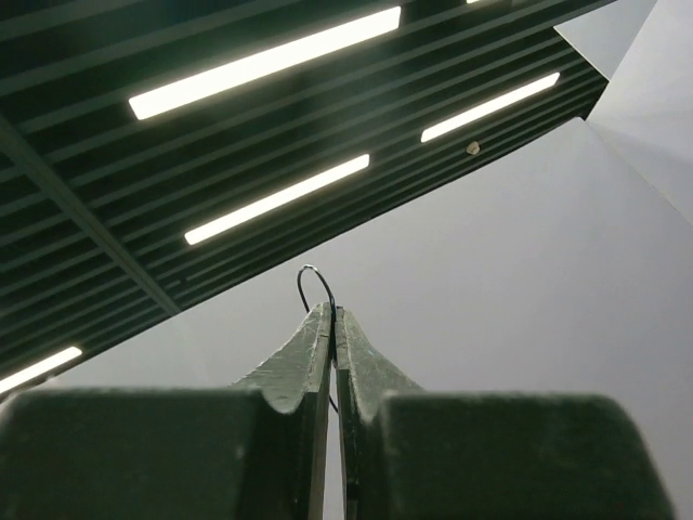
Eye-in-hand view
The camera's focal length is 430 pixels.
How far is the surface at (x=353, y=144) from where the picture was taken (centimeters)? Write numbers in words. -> two hundred thirty-seven centimetres
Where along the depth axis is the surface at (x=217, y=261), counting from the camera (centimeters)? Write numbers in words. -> two hundred fifty-five centimetres
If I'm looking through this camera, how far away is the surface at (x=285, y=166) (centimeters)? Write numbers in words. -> two hundred twenty centimetres
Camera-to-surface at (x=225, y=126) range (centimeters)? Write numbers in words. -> one hundred seventy-five centimetres
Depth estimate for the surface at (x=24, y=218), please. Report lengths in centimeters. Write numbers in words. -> one hundred sixty centimetres
